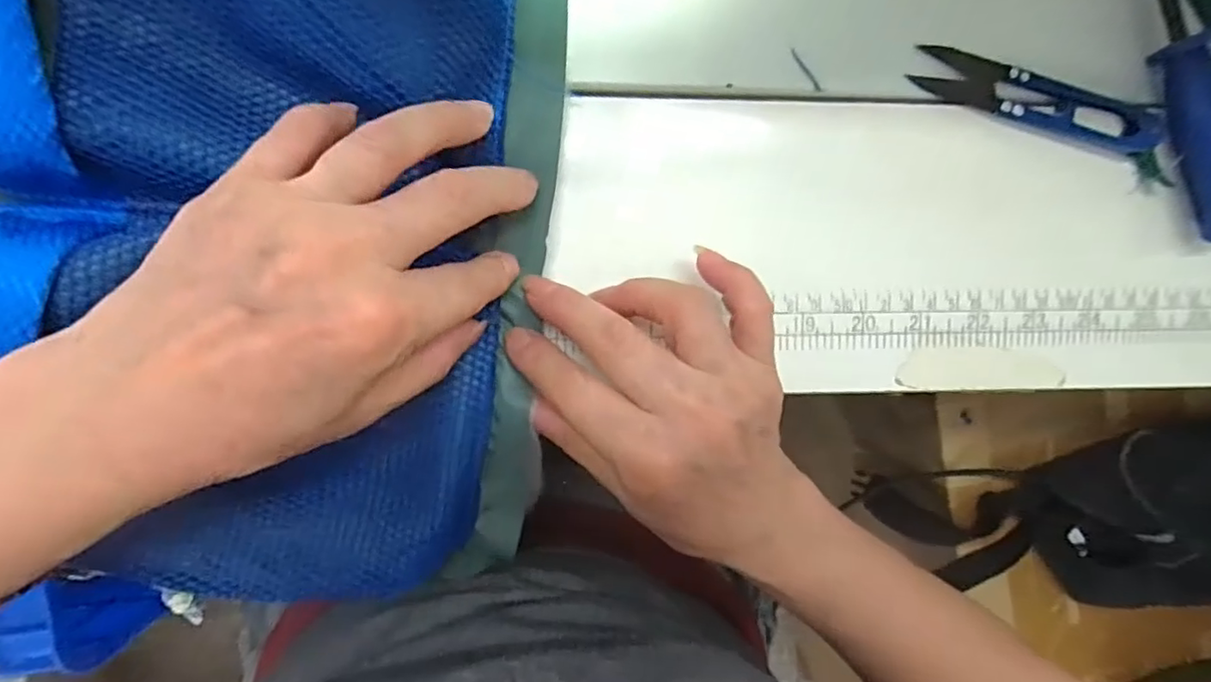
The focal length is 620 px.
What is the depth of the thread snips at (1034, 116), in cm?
25.7
